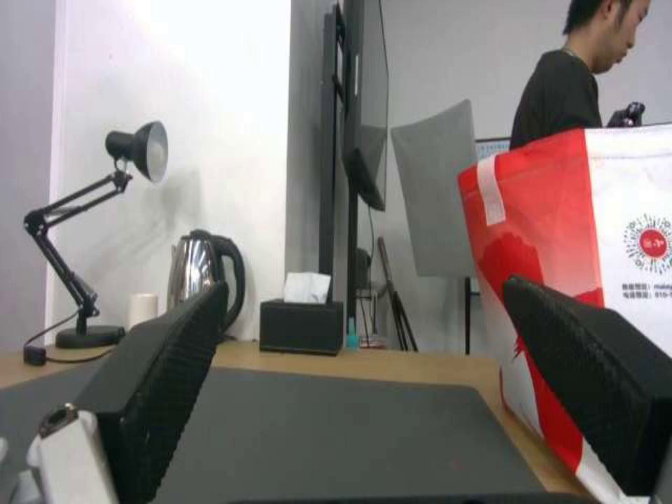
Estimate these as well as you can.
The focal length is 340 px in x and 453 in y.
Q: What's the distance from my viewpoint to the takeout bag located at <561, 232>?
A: 0.348 meters
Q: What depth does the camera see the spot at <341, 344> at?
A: 0.906 meters
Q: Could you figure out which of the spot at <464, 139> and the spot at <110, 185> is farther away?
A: the spot at <464, 139>
